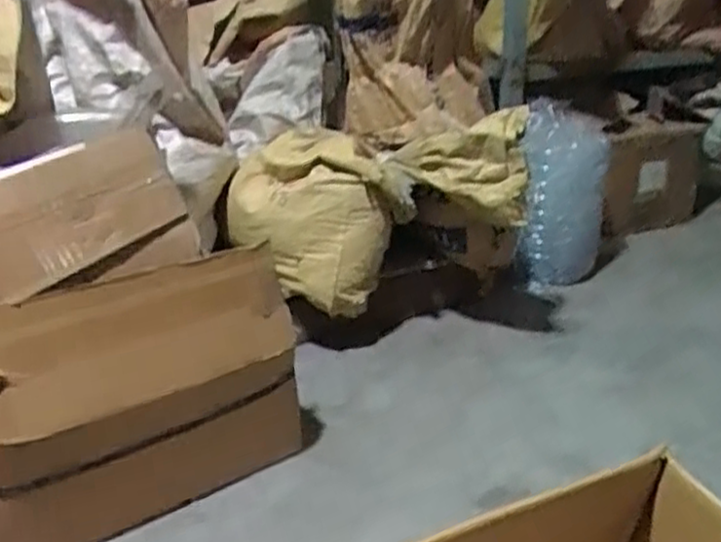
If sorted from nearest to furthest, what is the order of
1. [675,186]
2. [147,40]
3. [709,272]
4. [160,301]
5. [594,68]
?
[160,301] < [147,40] < [709,272] < [594,68] < [675,186]

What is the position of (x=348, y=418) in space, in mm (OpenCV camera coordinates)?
(-18, 214, 1052)

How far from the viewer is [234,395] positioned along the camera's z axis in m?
0.856

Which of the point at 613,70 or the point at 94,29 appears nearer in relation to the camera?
the point at 94,29

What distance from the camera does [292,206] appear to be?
1144 millimetres

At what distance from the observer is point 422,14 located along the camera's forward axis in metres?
1.186

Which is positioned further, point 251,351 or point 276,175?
point 276,175

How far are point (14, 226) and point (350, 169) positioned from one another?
0.532m

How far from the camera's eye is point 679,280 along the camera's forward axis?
4.841 ft

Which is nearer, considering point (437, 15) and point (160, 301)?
point (160, 301)

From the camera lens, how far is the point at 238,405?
0.865m

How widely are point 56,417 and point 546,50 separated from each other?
1210 millimetres

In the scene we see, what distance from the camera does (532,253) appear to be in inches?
58.77

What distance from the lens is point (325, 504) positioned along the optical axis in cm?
94.0

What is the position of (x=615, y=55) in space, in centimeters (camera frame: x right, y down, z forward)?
(57.3, -48.5, 163.2)

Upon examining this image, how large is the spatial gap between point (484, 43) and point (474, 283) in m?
0.559

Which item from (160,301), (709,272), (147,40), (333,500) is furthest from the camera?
(709,272)

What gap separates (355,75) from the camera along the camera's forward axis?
3.910 ft

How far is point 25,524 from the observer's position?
75.7 centimetres

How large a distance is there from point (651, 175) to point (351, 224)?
0.964m

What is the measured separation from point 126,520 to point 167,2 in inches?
28.34

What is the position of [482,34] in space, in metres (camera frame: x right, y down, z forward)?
(0.265, -0.511, 1.571)

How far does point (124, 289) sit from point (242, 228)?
0.470 metres
